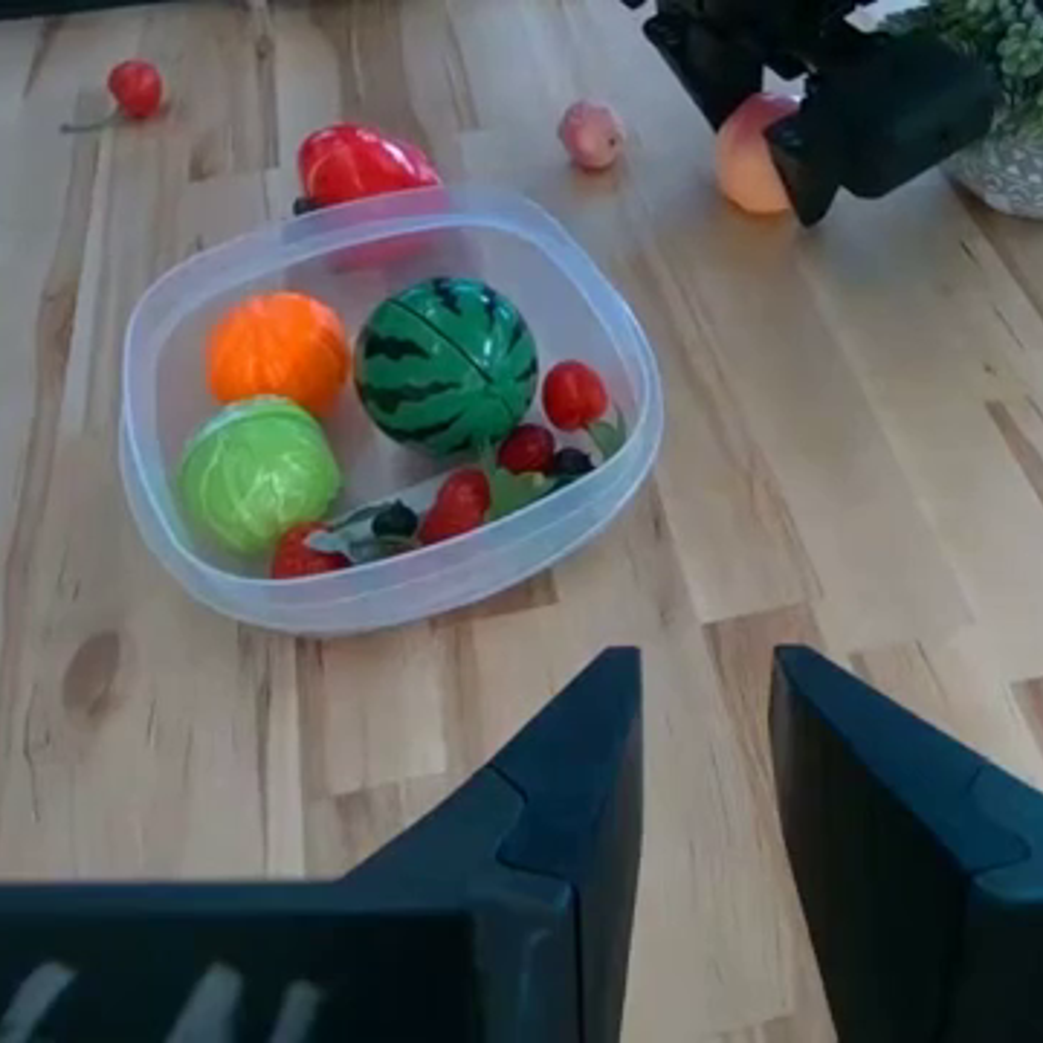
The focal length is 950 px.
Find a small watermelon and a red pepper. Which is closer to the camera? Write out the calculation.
Small watermelon: pixel (444, 357), depth ≈ 30.0 cm
Red pepper: pixel (357, 157), depth ≈ 38.2 cm
Depths: 30.0 < 38.2
Closer: small watermelon
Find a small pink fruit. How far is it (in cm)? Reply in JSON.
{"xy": [589, 131], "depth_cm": 44.3}
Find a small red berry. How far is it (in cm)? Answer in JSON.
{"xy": [134, 91], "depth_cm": 47.4}
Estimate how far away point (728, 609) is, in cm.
31.8
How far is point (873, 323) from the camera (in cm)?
39.9
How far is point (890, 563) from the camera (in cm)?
33.0
